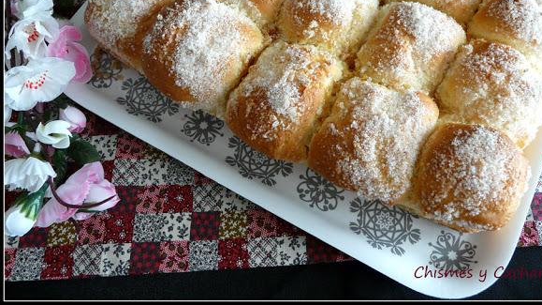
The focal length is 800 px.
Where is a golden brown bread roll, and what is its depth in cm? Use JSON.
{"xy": [199, 51], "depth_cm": 50.0}
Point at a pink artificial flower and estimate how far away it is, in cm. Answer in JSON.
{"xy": [79, 195], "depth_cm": 51.7}
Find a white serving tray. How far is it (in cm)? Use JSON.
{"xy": [320, 198], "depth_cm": 51.8}
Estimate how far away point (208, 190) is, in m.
0.54
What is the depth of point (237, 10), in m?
0.52
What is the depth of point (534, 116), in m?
0.48
